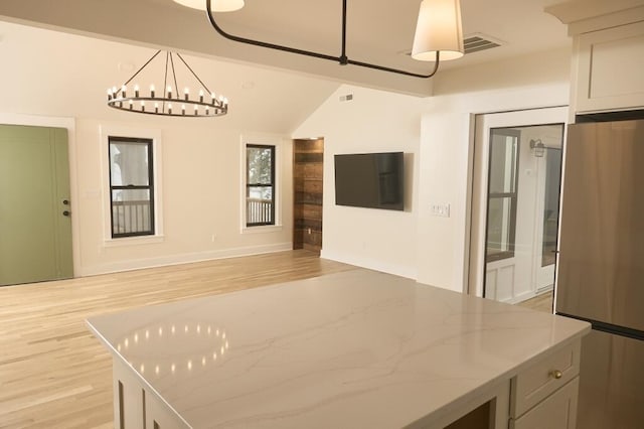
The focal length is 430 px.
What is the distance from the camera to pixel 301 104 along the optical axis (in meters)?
7.72

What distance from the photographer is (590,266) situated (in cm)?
251

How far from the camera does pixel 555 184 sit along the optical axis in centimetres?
399

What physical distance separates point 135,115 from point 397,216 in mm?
4376

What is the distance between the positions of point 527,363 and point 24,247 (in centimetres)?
676

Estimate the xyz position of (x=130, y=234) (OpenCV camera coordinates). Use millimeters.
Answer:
(-3137, 321, 7109)

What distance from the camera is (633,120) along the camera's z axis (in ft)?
7.83

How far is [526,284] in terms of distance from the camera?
429cm

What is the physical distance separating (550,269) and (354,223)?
3738 millimetres

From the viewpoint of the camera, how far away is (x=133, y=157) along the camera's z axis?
23.4 feet

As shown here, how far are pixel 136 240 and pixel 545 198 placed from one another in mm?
5940

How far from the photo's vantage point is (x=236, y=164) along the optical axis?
8094 millimetres

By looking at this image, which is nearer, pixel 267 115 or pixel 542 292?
pixel 542 292

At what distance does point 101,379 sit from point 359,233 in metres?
4.82

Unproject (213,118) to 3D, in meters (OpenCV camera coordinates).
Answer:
(-1.86, -1.65, 7.48)

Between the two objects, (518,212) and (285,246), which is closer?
(518,212)

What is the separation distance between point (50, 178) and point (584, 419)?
6745mm

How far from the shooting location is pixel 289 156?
345 inches

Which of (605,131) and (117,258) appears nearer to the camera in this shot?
(605,131)

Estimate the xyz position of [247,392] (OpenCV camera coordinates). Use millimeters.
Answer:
(-186, 440, 1075)

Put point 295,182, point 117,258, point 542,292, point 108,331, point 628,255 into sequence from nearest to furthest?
point 108,331 < point 628,255 < point 542,292 < point 117,258 < point 295,182

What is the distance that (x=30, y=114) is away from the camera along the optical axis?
19.7 feet

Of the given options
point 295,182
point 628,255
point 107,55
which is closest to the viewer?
point 628,255
